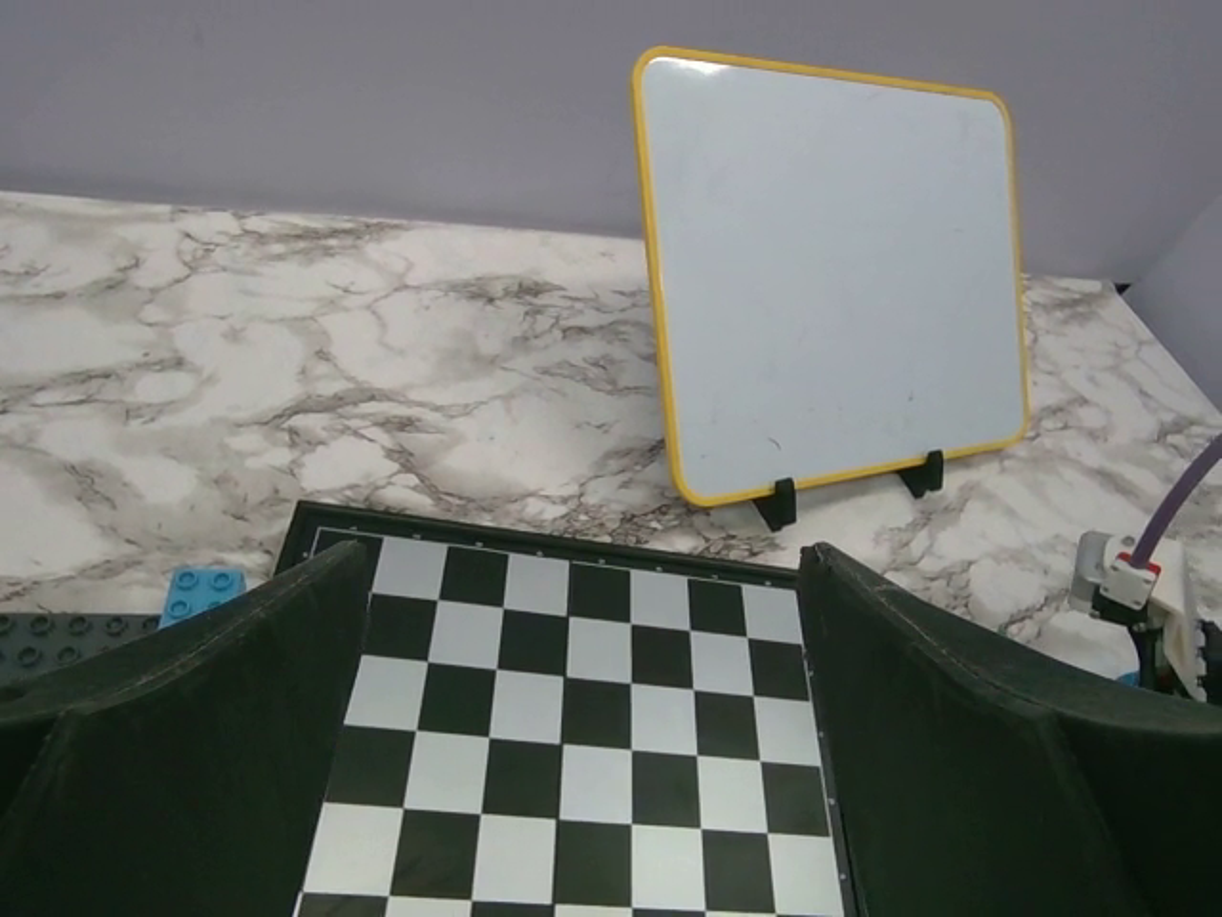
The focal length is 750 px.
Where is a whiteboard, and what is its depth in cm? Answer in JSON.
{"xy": [833, 214], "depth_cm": 51.0}
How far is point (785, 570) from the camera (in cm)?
47.6
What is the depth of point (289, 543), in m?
0.407
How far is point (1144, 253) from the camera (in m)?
0.856
